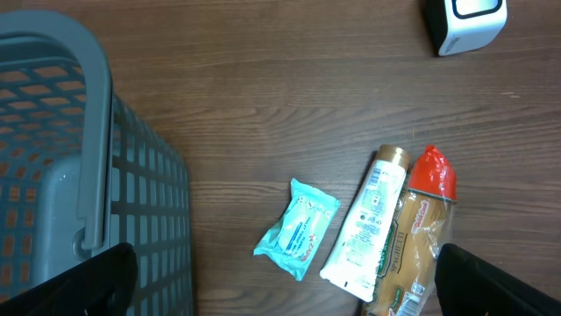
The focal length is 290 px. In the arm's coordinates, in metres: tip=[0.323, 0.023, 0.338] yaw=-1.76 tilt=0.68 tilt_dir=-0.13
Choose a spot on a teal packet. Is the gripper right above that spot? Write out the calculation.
Teal packet: at (289, 242)
Where the gripper would land: (290, 233)
Error right in the image ≈ -0.001 m
Error up in the image ≈ -0.014 m
Image right, in the arm's axes = (cos(yaw), sin(yaw)) = (cos(-1.76), sin(-1.76)) = (-0.188, -0.982)
Image up, in the arm's axes = (-sin(yaw), cos(yaw)) = (0.982, -0.188)
Move = error right × image right + error up × image up = -0.001 × (-0.188, -0.982) + (-0.014) × (0.982, -0.188) = (-0.014, 0.004) m
Goal = tip + move = (0.323, 0.023) + (-0.014, 0.004) = (0.309, 0.027) m
Length of the move = √((-0.014)² + 0.004²) = 0.015 m
Lined up (within 0.02 m)? 0.015 < 0.02, so yes
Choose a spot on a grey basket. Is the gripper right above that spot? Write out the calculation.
Grey basket: at (94, 196)
Where the gripper would land: (290, 233)
Error right in the image ≈ -0.115 m
Error up in the image ≈ 0.027 m
Image right, in the arm's axes = (cos(yaw), sin(yaw)) = (cos(-1.76), sin(-1.76)) = (-0.188, -0.982)
Image up, in the arm's axes = (-sin(yaw), cos(yaw)) = (0.982, -0.188)
Move = error right × image right + error up × image up = -0.115 × (-0.188, -0.982) + 0.027 × (0.982, -0.188) = (0.048, 0.108) m
Goal = tip + move = (0.323, 0.023) + (0.048, 0.108) = (0.371, 0.131) m
Length of the move = √(0.048² + 0.108²) = 0.118 m
Lined up (within 0.02 m)? 0.118 ≥ 0.02, so no
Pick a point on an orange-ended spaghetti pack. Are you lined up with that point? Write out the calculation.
Orange-ended spaghetti pack: at (422, 223)
Where the gripper would land: (290, 233)
Error right in the image ≈ 0.173 m
Error up in the image ≈ 0.014 m
Image right, in the arm's axes = (cos(yaw), sin(yaw)) = (cos(-1.76), sin(-1.76)) = (-0.188, -0.982)
Image up, in the arm's axes = (-sin(yaw), cos(yaw)) = (0.982, -0.188)
Move = error right × image right + error up × image up = 0.173 × (-0.188, -0.982) + 0.014 × (0.982, -0.188) = (-0.019, -0.173) m
Goal = tip + move = (0.323, 0.023) + (-0.019, -0.173) = (0.304, -0.150) m
Length of the move = √((-0.019)² + (-0.173)²) = 0.174 m
Lined up (within 0.02 m)? 0.174 ≥ 0.02, so no
